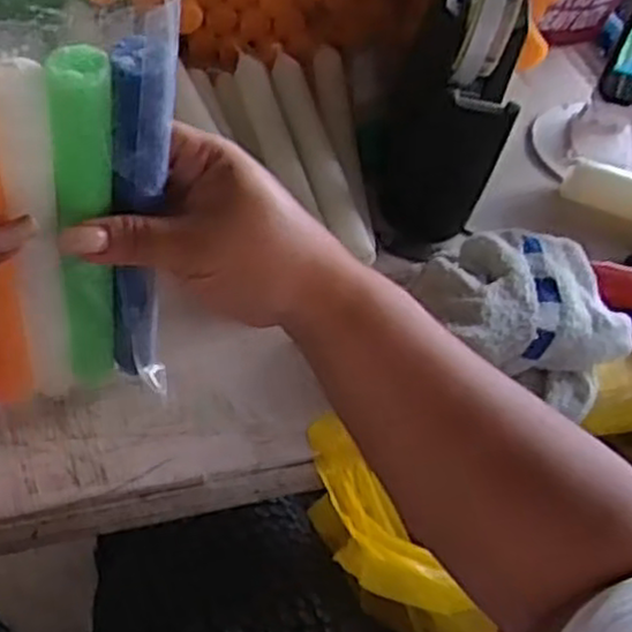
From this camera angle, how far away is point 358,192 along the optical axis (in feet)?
1.83

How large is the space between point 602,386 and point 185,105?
32.0 centimetres

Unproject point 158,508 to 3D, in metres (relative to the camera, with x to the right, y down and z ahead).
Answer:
(-0.089, 0.109, 0.436)

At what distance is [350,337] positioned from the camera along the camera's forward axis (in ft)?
1.13

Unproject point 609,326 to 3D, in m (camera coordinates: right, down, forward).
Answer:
(0.163, 0.009, 0.511)

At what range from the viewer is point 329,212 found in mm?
514

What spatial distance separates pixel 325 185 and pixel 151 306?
173mm

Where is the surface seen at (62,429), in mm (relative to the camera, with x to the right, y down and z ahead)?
(-141, 64, 424)

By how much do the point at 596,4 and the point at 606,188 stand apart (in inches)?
7.07

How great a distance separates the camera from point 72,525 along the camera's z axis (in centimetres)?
41.4

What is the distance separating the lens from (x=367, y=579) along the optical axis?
0.49 metres

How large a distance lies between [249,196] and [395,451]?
13.2cm

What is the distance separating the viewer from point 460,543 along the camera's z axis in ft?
1.26

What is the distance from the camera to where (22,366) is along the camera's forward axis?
1.264ft

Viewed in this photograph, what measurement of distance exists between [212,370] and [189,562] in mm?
169

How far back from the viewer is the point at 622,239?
1.955 ft

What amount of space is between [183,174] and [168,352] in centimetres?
15.2

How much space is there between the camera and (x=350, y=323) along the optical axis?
0.34m
